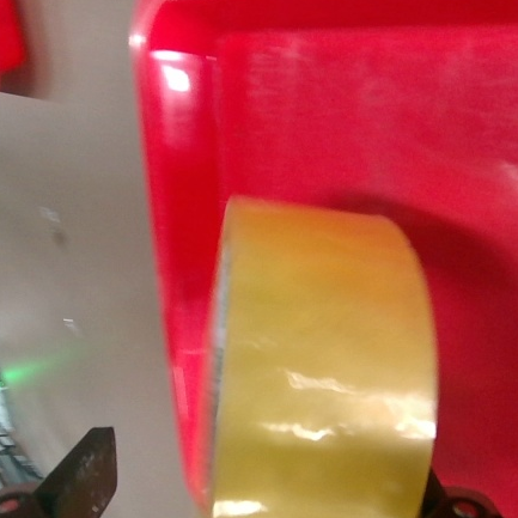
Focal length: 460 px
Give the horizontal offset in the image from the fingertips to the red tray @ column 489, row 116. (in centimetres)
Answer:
7.0 cm to the right
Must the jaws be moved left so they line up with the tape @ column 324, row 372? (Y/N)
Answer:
N
